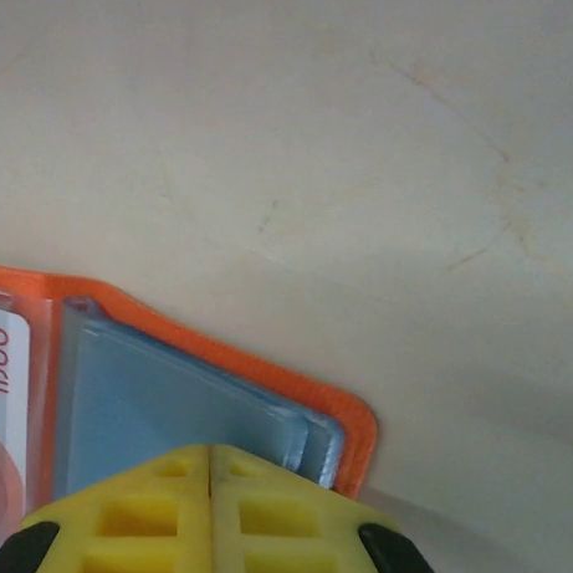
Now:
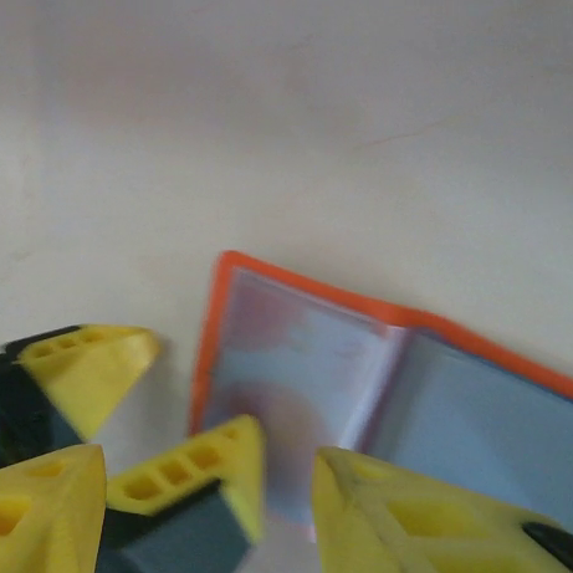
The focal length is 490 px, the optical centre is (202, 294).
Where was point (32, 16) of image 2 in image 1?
out of view
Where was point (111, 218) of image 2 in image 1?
out of view
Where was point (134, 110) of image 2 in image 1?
out of view
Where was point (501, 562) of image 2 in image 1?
on the gripper
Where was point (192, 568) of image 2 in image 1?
out of view
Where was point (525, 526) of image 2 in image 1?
on the gripper
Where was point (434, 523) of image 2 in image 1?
on the gripper
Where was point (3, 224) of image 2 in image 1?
out of view
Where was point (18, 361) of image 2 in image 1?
out of view
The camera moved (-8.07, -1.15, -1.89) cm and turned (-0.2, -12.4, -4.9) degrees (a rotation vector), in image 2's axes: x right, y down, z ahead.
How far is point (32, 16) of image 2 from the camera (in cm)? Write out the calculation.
In image 1: out of view, so can't triangulate
Estimated depth ≈ 30.4 cm
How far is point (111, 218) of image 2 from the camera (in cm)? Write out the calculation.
In image 1: out of view, so can't triangulate
Estimated depth ≈ 27.7 cm
